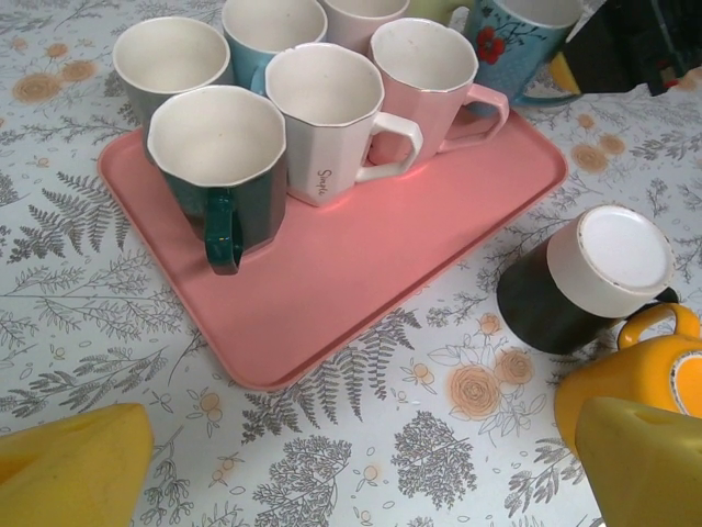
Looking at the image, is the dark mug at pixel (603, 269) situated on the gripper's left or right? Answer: Right
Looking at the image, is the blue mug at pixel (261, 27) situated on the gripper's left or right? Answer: Left
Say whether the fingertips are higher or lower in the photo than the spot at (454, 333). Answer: Lower
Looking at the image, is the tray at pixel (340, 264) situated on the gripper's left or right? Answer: Left
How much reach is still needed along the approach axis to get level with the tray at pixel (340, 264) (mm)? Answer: 251 mm
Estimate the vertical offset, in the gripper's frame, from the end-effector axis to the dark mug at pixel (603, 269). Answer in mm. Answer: 47 mm down
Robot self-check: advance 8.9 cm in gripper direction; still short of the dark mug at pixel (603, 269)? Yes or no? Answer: Yes
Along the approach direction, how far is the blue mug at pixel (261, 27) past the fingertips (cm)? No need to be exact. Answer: 34 cm
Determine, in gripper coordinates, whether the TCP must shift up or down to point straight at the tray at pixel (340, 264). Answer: Down
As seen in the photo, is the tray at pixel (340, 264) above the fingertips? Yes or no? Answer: Yes
